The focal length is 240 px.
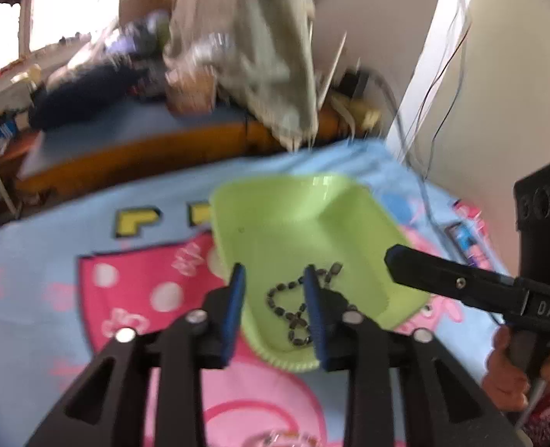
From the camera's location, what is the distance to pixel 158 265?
0.20 metres

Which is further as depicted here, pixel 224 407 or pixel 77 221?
pixel 77 221

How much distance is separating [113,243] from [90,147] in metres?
0.16

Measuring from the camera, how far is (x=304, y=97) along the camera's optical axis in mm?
317

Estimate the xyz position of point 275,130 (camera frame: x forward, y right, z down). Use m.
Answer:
(0.360, 0.001, -0.147)

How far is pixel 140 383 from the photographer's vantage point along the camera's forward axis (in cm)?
5.4

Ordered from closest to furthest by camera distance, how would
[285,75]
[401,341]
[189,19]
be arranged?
[401,341] < [285,75] < [189,19]

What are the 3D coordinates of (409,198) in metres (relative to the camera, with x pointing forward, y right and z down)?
(0.352, 0.224, -0.040)

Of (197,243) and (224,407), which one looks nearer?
(224,407)

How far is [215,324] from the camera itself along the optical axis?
7.8 centimetres

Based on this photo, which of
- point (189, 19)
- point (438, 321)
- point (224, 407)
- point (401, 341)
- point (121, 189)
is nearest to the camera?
point (401, 341)

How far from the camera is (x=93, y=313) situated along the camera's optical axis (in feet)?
0.50

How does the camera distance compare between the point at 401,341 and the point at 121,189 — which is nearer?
the point at 401,341

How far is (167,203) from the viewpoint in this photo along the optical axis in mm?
263

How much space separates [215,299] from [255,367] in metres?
0.11

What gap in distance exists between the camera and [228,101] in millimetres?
365

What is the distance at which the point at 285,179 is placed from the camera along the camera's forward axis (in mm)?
239

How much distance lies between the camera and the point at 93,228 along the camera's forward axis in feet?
0.69

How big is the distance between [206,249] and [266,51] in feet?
0.94

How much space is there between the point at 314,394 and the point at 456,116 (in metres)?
0.60

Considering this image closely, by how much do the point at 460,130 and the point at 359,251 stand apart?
0.44 metres

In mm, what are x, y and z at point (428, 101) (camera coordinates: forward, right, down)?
(427, 368, -288)

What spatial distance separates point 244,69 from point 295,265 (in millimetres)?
289
